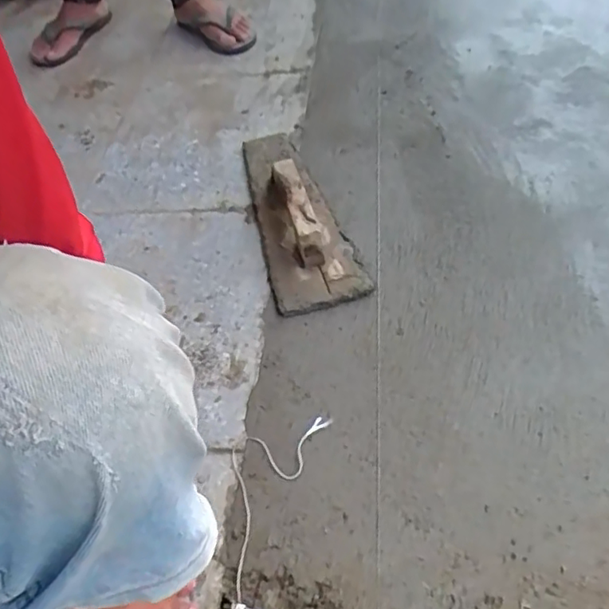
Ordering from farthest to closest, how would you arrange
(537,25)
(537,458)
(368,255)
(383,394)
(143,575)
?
(537,25) > (368,255) > (383,394) > (537,458) > (143,575)

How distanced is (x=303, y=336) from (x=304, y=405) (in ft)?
0.317

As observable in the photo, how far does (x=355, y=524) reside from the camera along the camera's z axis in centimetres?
58.0

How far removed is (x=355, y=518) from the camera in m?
0.583

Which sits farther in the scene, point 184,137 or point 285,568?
point 184,137

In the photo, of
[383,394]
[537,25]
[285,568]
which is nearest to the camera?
[285,568]

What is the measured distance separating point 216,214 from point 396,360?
0.368 m

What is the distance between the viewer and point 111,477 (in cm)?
22.3

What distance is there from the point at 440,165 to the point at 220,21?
23.02 inches

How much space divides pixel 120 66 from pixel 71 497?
1.197 metres

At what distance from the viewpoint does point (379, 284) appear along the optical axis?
0.769 metres

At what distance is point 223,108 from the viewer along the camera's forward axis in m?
1.105

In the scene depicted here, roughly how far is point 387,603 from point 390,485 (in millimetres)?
111

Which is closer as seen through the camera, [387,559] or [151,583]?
[151,583]

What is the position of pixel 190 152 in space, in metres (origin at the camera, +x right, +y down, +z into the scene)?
(-0.193, -0.256, 1.007)

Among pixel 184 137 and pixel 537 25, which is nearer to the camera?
pixel 184 137

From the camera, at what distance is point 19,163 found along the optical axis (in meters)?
0.307

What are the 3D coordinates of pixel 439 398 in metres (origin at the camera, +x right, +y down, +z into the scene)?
(0.150, 0.105, 0.662)

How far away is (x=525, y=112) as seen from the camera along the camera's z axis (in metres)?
1.000

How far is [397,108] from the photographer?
1.027 m

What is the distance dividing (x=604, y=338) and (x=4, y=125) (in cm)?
65.8

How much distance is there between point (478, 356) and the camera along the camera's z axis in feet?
2.272

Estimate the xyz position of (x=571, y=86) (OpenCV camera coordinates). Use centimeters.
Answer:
(46.4, -37.9, 103.7)
